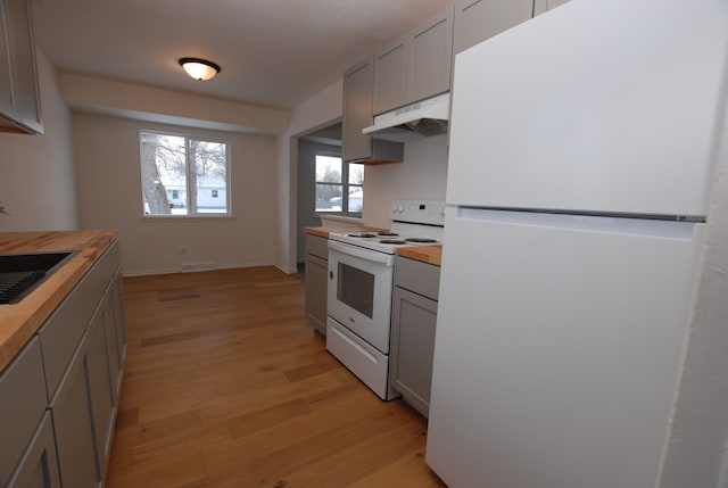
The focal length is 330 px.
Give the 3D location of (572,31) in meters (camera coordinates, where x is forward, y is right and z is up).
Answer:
(0.85, 0.54, 0.55)

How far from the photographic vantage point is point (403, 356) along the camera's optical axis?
180 centimetres

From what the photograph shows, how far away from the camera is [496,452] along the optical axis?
1084mm

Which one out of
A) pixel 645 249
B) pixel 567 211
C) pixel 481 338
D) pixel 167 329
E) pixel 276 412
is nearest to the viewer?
pixel 645 249

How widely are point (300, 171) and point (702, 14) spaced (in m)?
5.27

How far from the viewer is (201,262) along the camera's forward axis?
506cm

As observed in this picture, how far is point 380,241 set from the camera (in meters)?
2.10

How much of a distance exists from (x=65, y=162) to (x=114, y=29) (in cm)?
185

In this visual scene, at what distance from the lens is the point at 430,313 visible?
1.61 m

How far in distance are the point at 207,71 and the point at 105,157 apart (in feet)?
7.43

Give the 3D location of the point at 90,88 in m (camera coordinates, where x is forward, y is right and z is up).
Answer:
(3.65, -3.05, 1.74)

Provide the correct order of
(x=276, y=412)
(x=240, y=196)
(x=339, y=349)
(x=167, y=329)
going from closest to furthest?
(x=276, y=412)
(x=339, y=349)
(x=167, y=329)
(x=240, y=196)

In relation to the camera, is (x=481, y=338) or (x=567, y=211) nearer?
(x=567, y=211)

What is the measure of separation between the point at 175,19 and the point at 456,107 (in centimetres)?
244

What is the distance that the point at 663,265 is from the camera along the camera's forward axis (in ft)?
2.35

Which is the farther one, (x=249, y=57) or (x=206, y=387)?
(x=249, y=57)

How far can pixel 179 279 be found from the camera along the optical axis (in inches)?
179

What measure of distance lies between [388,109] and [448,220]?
1.34m

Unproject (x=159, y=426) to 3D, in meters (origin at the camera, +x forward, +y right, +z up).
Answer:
(1.68, -1.04, -0.93)

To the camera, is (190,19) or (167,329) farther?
(167,329)

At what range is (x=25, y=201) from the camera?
8.15ft

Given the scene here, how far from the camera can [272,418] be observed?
177 centimetres

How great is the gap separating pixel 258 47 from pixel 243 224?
3027 mm
